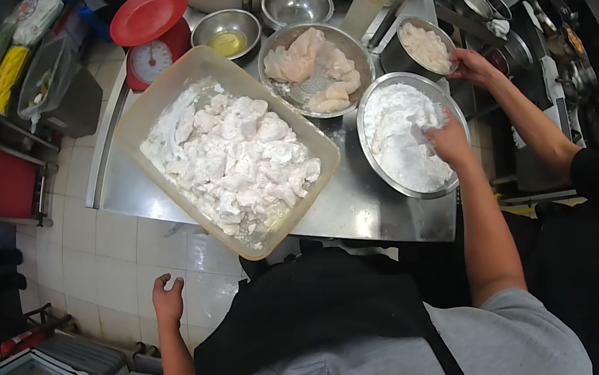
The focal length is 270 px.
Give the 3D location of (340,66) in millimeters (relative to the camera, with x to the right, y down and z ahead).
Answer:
(79, -250, 516)

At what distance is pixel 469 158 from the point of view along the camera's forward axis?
0.368 metres

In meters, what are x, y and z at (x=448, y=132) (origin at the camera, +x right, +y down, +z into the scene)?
(0.241, -0.094, 0.391)

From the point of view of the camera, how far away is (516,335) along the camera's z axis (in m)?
0.142

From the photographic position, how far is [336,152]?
1.467 feet

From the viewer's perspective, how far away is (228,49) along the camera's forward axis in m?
0.552

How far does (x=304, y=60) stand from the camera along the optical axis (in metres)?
0.508

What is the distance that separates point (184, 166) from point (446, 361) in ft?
1.648

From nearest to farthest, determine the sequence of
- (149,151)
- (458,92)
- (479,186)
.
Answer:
(479,186) → (149,151) → (458,92)

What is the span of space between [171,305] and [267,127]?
0.395 metres

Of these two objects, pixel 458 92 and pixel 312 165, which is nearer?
pixel 312 165

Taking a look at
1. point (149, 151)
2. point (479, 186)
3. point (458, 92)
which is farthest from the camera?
point (458, 92)

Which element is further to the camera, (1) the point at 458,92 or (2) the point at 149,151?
(1) the point at 458,92

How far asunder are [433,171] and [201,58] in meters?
0.523

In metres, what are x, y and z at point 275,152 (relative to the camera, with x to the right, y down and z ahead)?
(-0.043, -0.061, 0.473)

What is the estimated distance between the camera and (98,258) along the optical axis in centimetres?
121.4

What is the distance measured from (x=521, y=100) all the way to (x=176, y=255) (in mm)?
1482

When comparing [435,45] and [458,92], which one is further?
[458,92]

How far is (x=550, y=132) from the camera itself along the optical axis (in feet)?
1.211

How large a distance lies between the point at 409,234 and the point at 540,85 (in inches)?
50.28

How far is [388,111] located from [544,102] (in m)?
1.164

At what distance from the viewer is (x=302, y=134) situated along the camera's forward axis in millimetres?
500

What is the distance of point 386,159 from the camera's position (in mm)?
529
